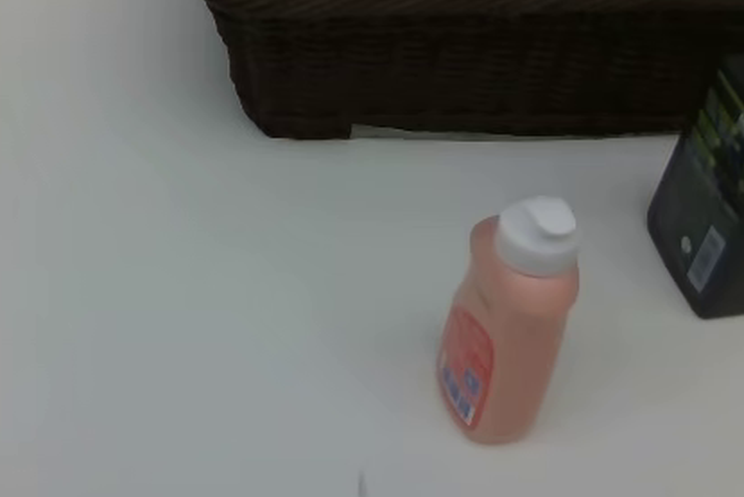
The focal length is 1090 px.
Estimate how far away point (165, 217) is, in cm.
52.2
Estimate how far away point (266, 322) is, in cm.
48.1
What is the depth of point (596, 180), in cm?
54.4
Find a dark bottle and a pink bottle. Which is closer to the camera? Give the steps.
Dark bottle: at (734, 201), depth ≈ 44.6 cm
Pink bottle: at (510, 325), depth ≈ 38.9 cm
Depths: 38.9 < 44.6
Closer: pink bottle
